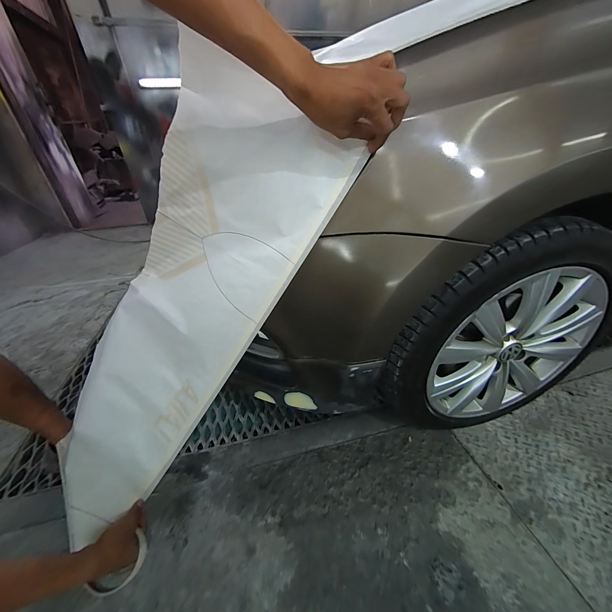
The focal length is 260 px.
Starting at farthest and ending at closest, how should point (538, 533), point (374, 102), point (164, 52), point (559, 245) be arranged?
point (164, 52) > point (538, 533) > point (559, 245) > point (374, 102)

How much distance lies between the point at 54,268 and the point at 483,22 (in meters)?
2.534

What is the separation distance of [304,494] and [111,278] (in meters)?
1.739

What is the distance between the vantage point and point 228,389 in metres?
0.877

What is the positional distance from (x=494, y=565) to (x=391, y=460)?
24.4 cm

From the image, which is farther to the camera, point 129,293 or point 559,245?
point 129,293

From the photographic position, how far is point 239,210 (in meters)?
0.450

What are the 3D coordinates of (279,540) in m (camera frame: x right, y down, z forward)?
(-0.055, 0.486, 0.538)

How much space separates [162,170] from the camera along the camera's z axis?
0.467 meters

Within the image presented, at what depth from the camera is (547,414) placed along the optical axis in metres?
0.775

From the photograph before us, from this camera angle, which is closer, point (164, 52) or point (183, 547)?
point (183, 547)

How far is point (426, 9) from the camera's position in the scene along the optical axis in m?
0.466

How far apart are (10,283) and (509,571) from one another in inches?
102.35

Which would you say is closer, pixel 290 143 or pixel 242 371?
pixel 290 143

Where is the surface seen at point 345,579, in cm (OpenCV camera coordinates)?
(7.3, 51.5, 48.8)

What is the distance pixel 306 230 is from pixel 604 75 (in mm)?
454

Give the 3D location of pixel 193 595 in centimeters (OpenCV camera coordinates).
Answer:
(-21.0, 54.1, 48.5)

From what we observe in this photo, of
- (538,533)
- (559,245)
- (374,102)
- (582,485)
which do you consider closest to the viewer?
(374,102)

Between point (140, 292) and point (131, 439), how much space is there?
0.932 ft

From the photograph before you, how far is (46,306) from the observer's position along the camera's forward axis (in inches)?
54.43

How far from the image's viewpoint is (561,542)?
0.521 meters

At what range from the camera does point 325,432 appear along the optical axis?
0.743 metres

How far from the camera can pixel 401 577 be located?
49.0 cm
